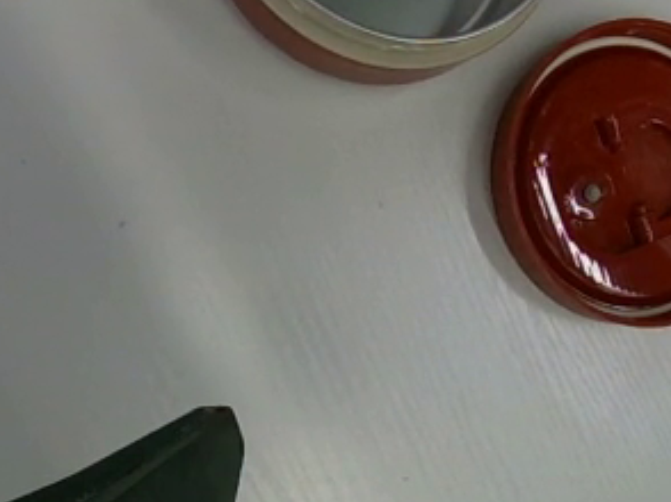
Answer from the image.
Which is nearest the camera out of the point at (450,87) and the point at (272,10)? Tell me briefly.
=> The point at (272,10) is nearer.
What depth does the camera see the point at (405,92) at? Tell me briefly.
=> Its depth is about 32.3 centimeters.
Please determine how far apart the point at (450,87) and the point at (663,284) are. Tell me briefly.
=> ~11.1 centimeters
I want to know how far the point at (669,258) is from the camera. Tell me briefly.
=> Roughly 33.5 centimeters from the viewpoint.
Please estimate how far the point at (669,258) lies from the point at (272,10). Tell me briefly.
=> About 17.5 centimeters.
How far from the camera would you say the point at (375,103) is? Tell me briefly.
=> The point at (375,103) sits about 32.1 centimeters away.
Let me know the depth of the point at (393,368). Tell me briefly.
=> 31.7 centimeters.
